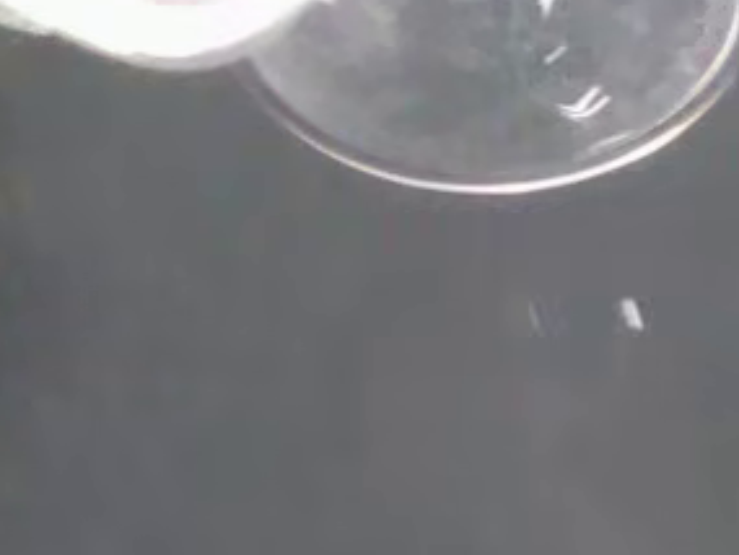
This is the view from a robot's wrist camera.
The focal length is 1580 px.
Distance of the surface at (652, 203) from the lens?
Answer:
~0.30 m
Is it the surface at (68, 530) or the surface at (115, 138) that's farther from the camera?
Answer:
The surface at (115, 138)
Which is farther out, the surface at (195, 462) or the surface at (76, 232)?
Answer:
The surface at (76, 232)
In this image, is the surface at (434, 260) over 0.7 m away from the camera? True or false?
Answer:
False
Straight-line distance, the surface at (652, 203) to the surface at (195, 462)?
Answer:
~0.10 m
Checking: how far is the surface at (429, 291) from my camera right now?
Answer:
~0.28 m
